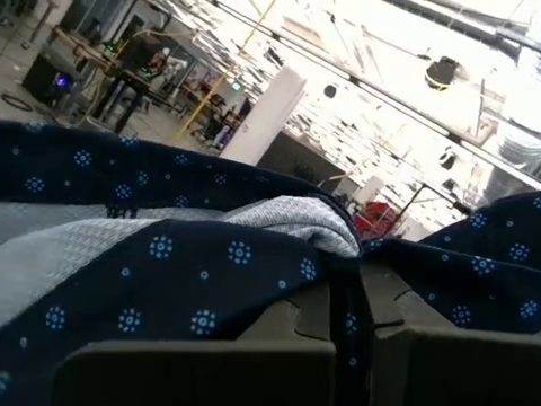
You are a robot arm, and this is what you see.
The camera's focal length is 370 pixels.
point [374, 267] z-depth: 9 cm.
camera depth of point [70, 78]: 416 cm.
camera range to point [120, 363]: 3 cm.
